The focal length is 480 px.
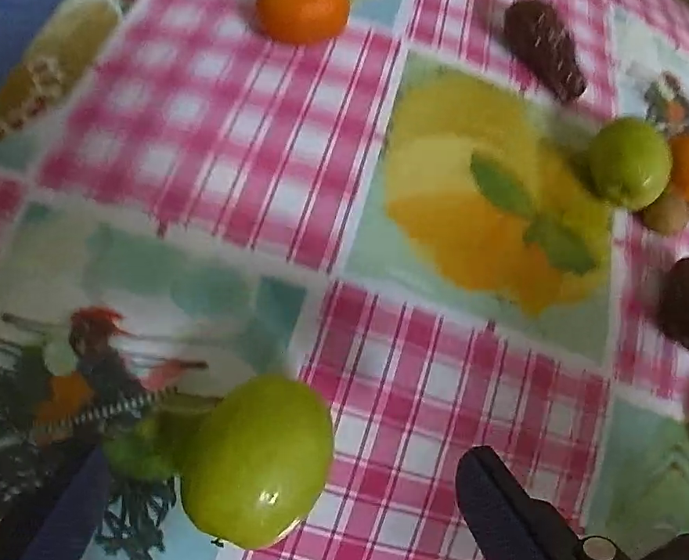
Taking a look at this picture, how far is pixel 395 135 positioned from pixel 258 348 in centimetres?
10.0

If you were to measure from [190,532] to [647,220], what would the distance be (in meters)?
0.229

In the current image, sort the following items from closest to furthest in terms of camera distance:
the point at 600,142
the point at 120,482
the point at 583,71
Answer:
1. the point at 120,482
2. the point at 600,142
3. the point at 583,71

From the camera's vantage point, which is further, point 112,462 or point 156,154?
point 156,154

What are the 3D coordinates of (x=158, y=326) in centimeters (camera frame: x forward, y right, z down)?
(15.1, -6.2, 1.5)

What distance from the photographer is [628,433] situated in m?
0.169

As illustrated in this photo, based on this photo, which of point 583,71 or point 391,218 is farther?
point 583,71

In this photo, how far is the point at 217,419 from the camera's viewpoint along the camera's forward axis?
12.0cm

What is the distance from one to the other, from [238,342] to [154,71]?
12.2cm

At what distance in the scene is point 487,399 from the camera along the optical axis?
0.163m

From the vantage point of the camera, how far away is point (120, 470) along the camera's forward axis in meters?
0.135

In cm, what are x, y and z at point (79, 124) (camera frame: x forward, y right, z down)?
(16.8, -10.5, -6.6)

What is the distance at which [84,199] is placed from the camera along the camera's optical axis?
15.9 centimetres

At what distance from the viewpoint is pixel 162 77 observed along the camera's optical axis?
18.0 cm

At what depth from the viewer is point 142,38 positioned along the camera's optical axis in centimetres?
18.5

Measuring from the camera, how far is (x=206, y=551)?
0.433 ft

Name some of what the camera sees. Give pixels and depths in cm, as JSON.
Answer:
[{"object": "green apple", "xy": [255, 458], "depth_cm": 11.2}]

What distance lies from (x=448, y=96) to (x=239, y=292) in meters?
0.125
